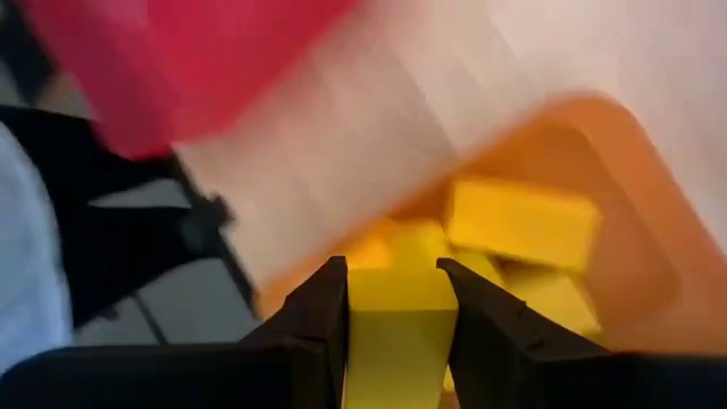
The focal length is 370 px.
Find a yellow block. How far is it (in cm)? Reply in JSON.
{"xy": [528, 223], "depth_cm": 16.7}
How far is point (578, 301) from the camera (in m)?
0.17
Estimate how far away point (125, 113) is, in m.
0.23
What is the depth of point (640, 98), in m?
0.16
